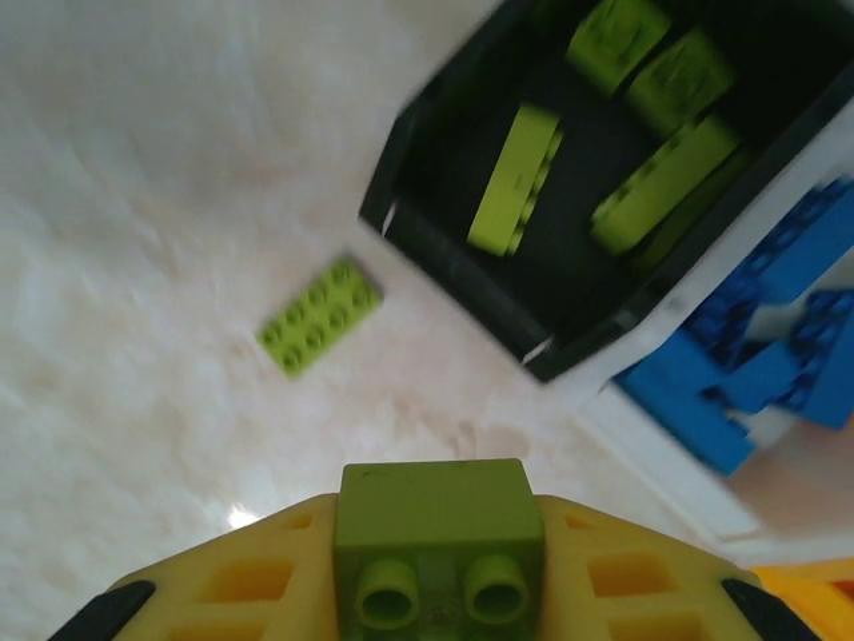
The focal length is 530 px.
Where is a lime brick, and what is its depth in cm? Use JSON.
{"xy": [342, 297], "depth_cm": 27.2}
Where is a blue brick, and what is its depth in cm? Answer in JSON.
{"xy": [819, 397], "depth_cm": 23.2}
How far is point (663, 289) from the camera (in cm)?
19.4
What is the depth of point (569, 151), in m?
0.270
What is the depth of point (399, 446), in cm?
28.1
